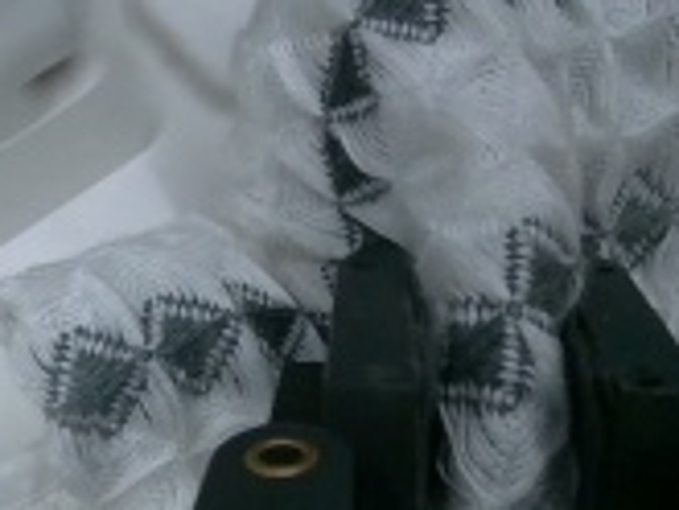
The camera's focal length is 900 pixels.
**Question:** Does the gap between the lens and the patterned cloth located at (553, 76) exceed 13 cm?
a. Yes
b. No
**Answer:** b.

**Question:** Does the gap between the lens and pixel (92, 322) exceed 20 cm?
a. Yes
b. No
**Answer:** b.

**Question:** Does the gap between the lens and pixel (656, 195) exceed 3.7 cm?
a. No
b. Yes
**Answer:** b.

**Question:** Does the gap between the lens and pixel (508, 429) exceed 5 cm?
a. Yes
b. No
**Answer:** a.

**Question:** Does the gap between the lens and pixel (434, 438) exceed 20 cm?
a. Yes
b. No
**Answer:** b.

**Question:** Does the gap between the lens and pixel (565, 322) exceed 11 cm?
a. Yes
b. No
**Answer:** b.

